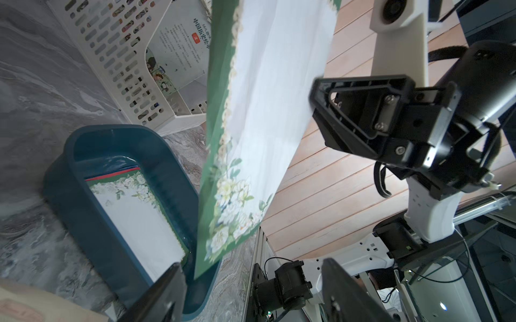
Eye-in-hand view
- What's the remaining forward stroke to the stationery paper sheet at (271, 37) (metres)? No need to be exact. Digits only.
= 0.04
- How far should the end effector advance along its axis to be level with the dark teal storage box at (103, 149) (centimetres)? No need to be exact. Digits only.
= 17
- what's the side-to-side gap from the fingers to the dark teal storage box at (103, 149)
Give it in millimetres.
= left: 212
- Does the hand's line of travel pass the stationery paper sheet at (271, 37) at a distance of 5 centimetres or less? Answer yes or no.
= No
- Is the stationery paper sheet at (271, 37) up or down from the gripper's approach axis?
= up
